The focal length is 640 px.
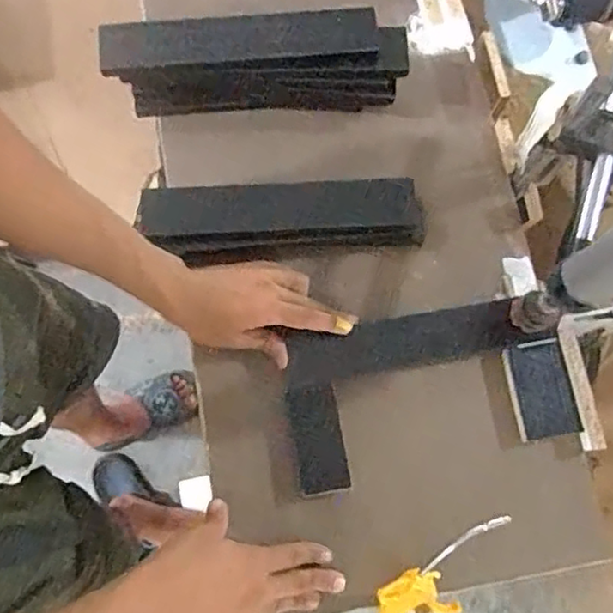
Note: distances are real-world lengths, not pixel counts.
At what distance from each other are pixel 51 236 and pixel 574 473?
558 millimetres

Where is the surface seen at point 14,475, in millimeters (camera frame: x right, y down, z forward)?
(-285, 165, 621)

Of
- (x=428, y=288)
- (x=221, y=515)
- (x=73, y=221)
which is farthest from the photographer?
(x=428, y=288)

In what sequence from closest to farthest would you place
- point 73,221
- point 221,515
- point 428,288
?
point 73,221 < point 221,515 < point 428,288

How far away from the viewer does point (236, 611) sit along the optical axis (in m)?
0.546

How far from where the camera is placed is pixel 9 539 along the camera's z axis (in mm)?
606

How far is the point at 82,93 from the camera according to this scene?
160.8 cm

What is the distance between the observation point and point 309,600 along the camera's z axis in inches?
24.67

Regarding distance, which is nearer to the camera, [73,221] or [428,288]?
[73,221]

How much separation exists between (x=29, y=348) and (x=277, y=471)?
283mm

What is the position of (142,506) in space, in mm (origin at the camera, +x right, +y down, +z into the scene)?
(-381, 465, 1485)

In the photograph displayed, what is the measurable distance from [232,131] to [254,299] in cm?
23.7

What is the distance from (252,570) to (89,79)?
139.9 cm

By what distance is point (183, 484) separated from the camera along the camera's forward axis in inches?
60.71

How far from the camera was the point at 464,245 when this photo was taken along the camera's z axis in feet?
2.373

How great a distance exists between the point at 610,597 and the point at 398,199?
138.5 cm

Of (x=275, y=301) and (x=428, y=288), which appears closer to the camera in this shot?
(x=275, y=301)

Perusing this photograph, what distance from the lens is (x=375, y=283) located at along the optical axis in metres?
0.699

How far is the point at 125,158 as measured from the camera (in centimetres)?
162.6

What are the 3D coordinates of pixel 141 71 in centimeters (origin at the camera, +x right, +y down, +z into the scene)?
(-17.5, -24.8, 67.3)

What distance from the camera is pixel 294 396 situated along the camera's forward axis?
2.198ft

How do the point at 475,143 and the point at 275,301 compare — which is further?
the point at 475,143

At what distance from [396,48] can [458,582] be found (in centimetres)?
56.1
